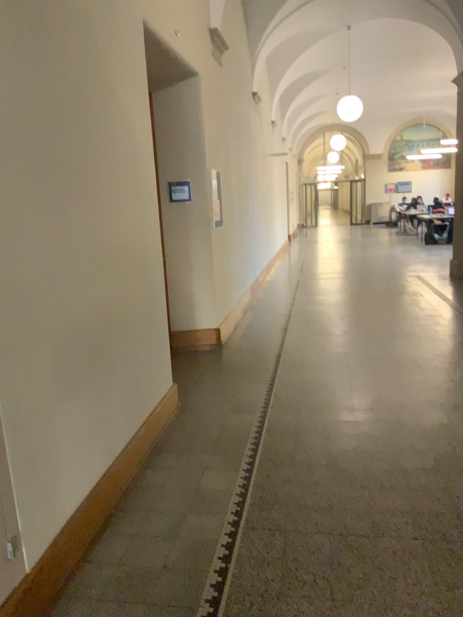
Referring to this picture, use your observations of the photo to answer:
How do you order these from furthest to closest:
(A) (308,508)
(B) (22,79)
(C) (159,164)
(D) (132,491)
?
(C) (159,164)
(D) (132,491)
(A) (308,508)
(B) (22,79)

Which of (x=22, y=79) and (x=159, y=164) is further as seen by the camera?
(x=159, y=164)

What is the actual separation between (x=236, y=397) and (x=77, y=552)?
1.94 meters

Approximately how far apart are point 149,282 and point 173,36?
1993 millimetres

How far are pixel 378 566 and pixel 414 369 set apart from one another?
253cm

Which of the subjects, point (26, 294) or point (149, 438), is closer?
point (26, 294)

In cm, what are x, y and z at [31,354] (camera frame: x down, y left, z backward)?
(20, 75, -193)

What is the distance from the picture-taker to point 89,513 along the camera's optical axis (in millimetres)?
2332

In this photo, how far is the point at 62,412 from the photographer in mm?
2174

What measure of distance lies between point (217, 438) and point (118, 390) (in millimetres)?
838

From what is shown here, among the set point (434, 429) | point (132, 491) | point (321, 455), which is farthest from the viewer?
point (434, 429)

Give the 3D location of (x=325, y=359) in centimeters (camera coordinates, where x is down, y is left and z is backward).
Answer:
(53, -88, -475)

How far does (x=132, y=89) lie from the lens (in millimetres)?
3061

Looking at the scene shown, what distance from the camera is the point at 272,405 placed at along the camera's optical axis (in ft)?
12.5

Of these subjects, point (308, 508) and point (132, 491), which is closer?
point (308, 508)

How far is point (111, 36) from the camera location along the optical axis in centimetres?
275

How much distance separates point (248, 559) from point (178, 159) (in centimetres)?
378

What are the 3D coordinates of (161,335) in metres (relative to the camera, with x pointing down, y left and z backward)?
(0.24, 0.49, -3.66)

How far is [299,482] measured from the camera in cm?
276

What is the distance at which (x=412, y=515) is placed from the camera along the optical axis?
95.0 inches

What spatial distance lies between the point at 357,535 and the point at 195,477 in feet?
3.10

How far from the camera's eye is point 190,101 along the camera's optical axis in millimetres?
4844

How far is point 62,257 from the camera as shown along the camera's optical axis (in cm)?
219
